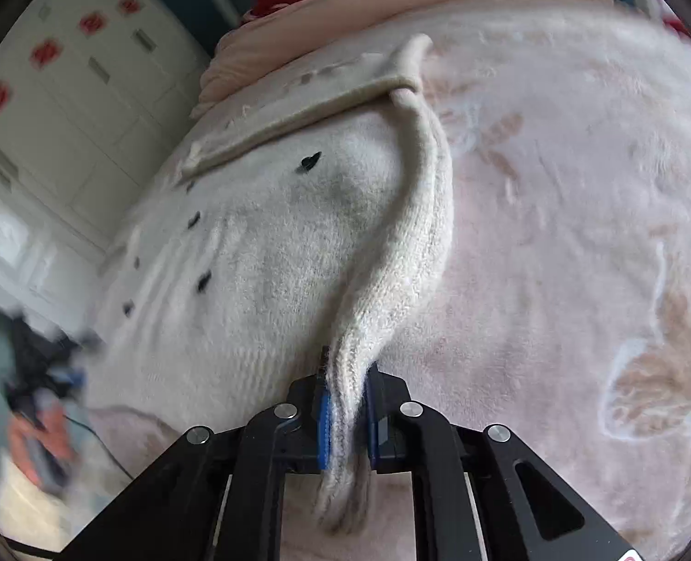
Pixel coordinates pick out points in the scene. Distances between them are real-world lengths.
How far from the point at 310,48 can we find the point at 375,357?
0.921 meters

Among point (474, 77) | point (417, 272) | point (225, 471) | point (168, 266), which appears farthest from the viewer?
point (168, 266)

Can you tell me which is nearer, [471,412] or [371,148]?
[471,412]

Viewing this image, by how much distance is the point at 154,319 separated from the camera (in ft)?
0.725

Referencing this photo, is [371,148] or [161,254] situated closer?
[371,148]

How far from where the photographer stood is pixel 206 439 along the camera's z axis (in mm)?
64

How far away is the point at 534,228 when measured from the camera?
0.114m

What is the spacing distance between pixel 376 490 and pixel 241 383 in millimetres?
86

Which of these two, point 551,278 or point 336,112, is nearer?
point 551,278

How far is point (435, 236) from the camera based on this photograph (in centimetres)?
12.1

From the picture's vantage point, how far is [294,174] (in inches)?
8.64

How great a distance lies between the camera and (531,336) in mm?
98

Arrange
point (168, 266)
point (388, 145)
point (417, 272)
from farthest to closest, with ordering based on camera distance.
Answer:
1. point (168, 266)
2. point (388, 145)
3. point (417, 272)

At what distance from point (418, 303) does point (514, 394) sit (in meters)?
0.055

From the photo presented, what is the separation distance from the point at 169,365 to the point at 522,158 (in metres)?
0.275

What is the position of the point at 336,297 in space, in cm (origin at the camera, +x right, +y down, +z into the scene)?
(-0.4, 0.8, 13.4)

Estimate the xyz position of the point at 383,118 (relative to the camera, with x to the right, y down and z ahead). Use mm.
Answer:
(31, -134, 207)

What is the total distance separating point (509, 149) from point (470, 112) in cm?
6.7

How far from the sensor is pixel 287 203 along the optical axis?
0.202m

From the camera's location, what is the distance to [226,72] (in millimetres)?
726

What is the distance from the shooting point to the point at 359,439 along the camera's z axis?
86 millimetres

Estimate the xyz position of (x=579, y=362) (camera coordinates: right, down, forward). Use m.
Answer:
(0.098, 0.034, 0.085)

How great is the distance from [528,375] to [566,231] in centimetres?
7.1
